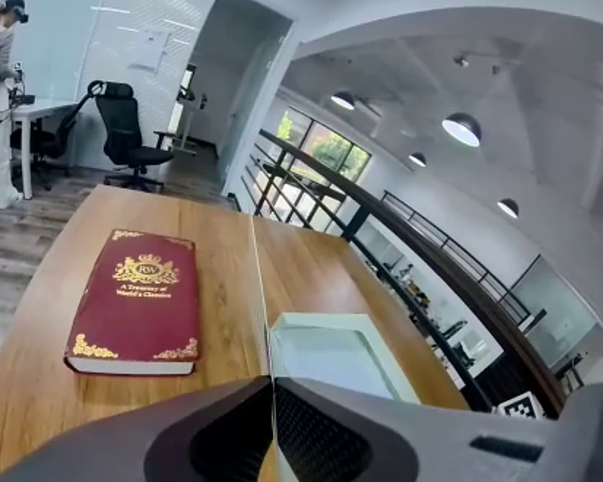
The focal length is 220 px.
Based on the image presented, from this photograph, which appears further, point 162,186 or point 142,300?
point 162,186

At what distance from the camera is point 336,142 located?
21.369 ft

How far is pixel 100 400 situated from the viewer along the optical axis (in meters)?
0.155

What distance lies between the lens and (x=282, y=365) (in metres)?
0.327

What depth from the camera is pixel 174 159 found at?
10.686ft

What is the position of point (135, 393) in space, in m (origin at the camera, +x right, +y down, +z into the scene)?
(-0.207, 0.189, 0.189)

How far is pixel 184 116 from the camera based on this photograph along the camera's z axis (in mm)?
4302

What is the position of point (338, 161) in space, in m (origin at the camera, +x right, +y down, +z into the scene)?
(1.169, -2.519, 6.913)

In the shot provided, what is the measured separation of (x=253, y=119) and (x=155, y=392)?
2826mm

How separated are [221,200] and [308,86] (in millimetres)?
3835

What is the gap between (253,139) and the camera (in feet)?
8.540

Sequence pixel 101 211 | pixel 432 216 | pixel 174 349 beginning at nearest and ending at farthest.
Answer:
1. pixel 174 349
2. pixel 101 211
3. pixel 432 216

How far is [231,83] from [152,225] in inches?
210.15

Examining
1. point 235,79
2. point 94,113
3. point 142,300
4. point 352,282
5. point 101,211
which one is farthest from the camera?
point 235,79

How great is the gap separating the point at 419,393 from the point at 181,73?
2.983 metres

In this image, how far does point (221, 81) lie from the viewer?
13.857ft

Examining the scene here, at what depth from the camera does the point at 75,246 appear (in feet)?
0.996

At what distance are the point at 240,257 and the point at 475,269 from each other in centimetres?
655.2

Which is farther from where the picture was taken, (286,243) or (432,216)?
(432,216)

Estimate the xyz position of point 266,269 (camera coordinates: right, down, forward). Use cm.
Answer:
(-9.0, 7.3, 55.8)

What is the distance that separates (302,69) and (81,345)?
19.175 ft

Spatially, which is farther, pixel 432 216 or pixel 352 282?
pixel 432 216

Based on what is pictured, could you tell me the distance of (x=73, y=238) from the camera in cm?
31.3
